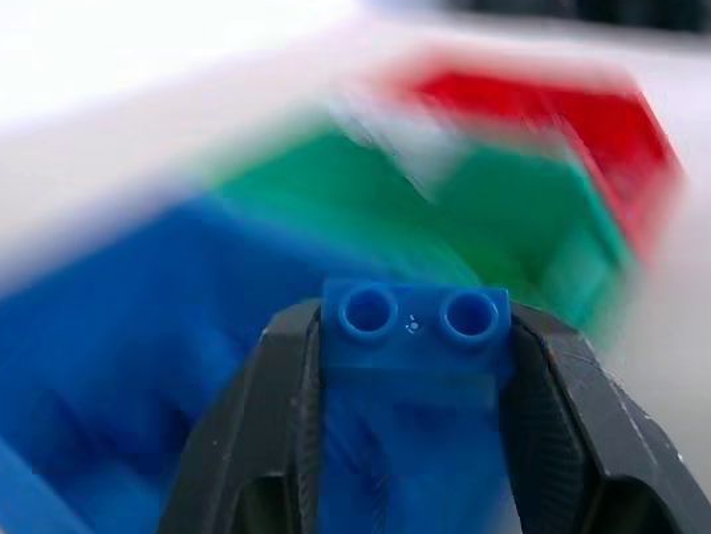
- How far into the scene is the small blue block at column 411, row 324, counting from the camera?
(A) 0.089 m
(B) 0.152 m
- (A) 0.089 m
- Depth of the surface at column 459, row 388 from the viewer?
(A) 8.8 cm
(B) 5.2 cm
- (A) 8.8 cm
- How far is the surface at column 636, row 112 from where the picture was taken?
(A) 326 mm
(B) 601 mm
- (A) 326 mm
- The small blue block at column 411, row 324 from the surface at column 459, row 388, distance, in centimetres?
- 1.4 cm
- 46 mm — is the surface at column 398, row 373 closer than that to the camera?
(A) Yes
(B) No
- (B) No
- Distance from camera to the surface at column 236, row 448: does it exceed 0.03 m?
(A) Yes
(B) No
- (A) Yes
